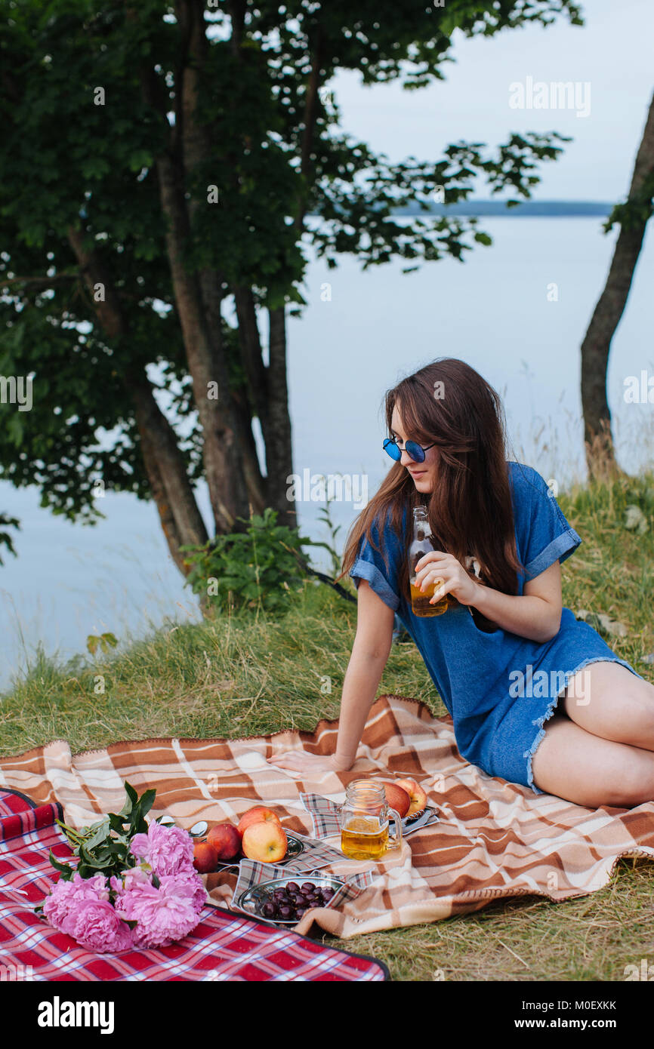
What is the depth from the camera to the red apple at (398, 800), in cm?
292.6
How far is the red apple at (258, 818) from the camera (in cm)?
280.5
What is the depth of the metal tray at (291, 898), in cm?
248.8
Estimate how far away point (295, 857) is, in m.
2.746
